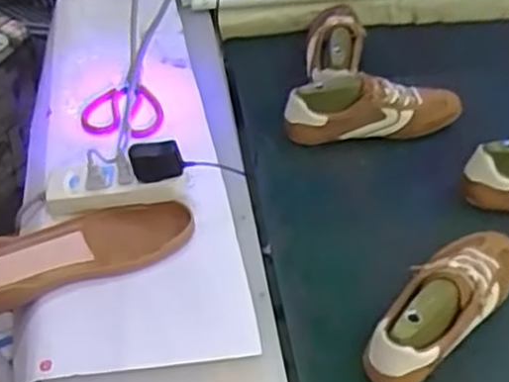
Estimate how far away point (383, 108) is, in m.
0.953
